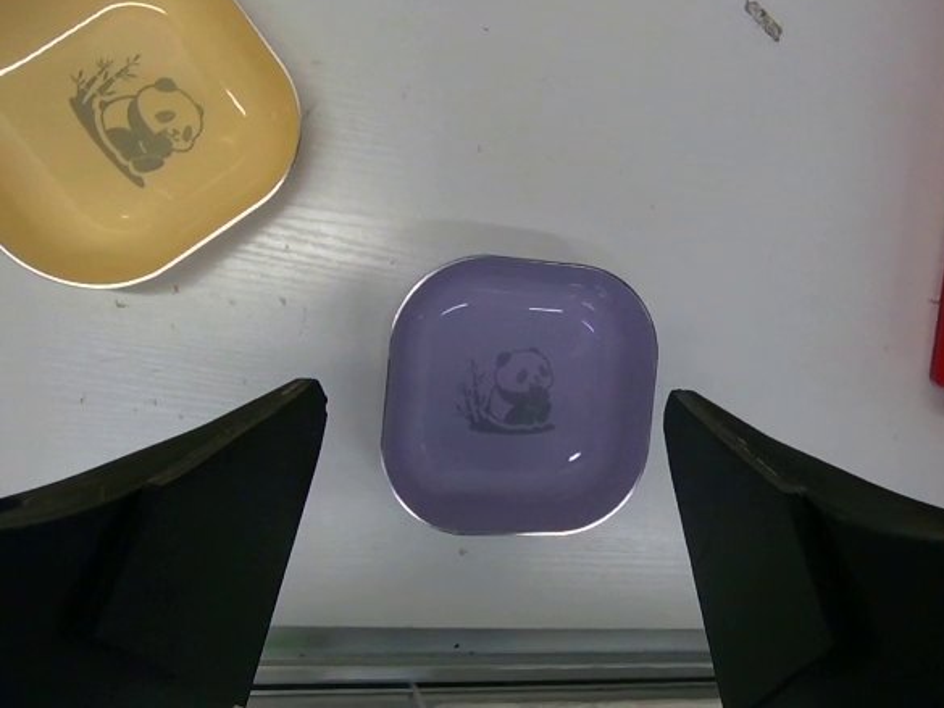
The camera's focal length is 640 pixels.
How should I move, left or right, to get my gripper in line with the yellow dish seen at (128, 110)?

In the photo, the yellow dish seen at (128, 110) is found to the left of the gripper.

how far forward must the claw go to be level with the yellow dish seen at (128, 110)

Counting only the direction the gripper points, the yellow dish seen at (128, 110) is ahead of the jaw tips by 186 millimetres.

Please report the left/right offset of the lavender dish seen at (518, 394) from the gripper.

The sideways correction needed to align the end effector with the lavender dish seen at (518, 394) is 6 millimetres to the right.

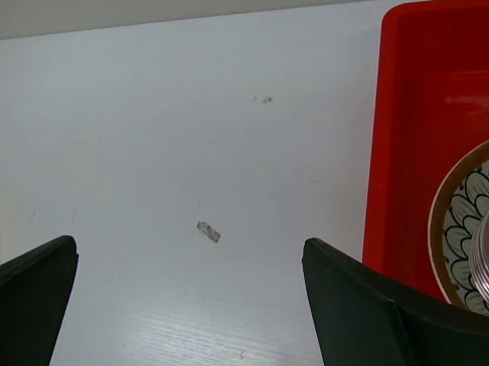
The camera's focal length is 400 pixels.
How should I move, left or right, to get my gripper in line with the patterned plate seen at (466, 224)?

In the photo, the patterned plate seen at (466, 224) is found to the right of the gripper.

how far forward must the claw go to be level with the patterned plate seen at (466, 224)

Counting only the direction the gripper points, the patterned plate seen at (466, 224) is ahead of the jaw tips by 96 millimetres.

